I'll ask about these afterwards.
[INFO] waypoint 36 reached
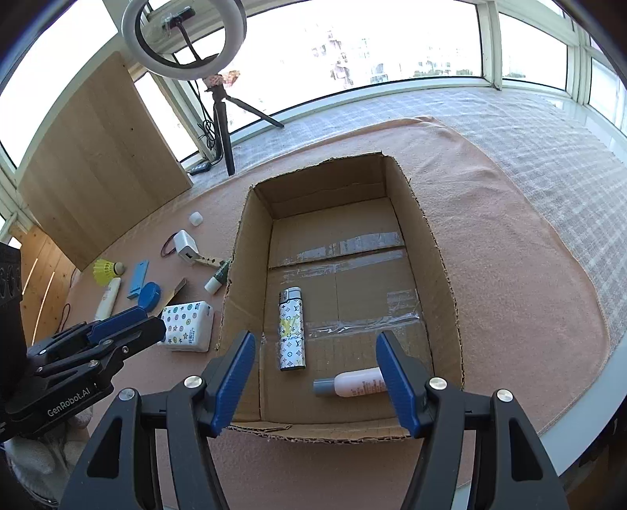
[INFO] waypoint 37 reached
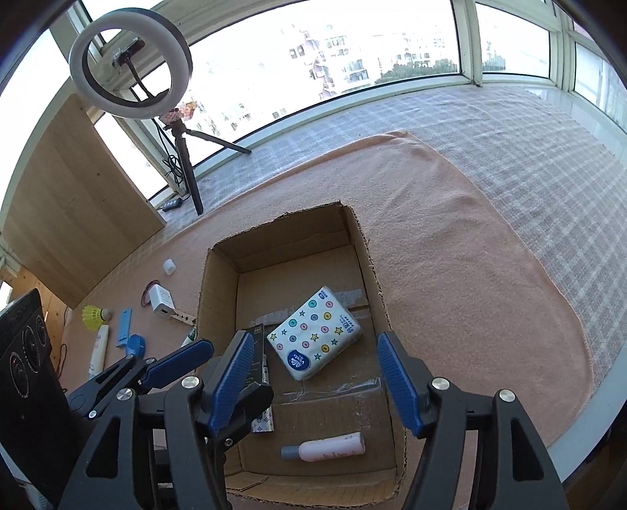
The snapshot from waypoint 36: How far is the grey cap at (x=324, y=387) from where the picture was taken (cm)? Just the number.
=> 17.6
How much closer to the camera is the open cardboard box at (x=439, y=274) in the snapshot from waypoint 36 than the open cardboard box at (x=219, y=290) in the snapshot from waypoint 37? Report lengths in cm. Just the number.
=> 10.3
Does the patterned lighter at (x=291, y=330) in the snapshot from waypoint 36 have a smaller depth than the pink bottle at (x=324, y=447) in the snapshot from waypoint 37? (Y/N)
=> N
